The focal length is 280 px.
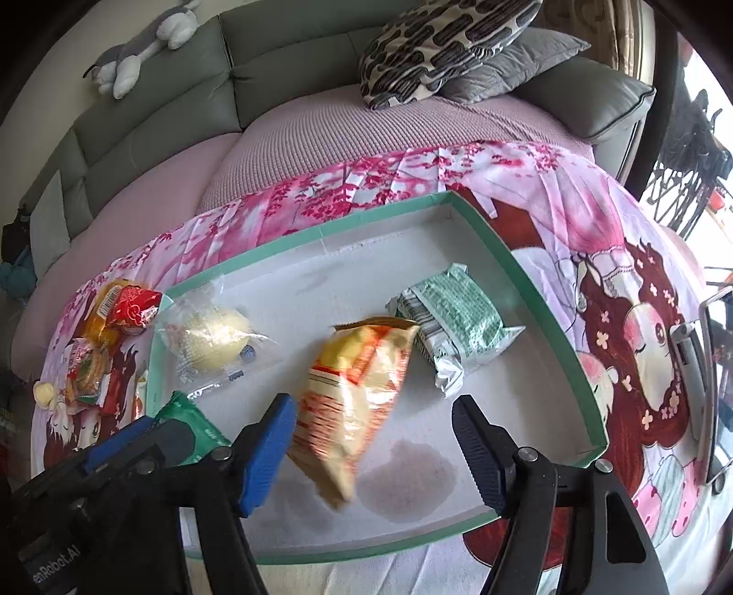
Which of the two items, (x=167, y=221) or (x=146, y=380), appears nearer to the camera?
(x=146, y=380)

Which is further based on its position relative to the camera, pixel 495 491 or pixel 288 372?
pixel 288 372

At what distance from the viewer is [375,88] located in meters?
0.39

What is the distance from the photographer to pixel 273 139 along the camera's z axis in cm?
43.1

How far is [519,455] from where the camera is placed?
0.07m

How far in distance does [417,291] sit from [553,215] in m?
0.19

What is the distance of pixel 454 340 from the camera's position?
0.15 m

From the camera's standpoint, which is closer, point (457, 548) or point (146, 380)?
point (457, 548)

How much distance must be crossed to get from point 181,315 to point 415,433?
186mm

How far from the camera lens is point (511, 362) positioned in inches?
6.61

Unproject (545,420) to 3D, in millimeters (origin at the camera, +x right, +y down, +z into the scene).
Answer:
(109, 61, 145)

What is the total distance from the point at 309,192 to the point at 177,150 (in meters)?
0.79

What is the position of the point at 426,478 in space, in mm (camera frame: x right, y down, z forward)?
(32, 90, 144)

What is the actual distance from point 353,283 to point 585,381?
0.18 meters

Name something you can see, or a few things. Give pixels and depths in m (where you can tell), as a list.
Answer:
- silver-green packet (458, 320): 0.160 m
- brown stain (408, 480): 0.145 m
- orange-yellow snack bag (358, 389): 0.136 m
- dark green packet (192, 425)
- clear-wrapped pale bun (216, 339)

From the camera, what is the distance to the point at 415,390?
172 millimetres

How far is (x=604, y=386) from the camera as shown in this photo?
0.14 meters

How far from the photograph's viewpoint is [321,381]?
0.14 m
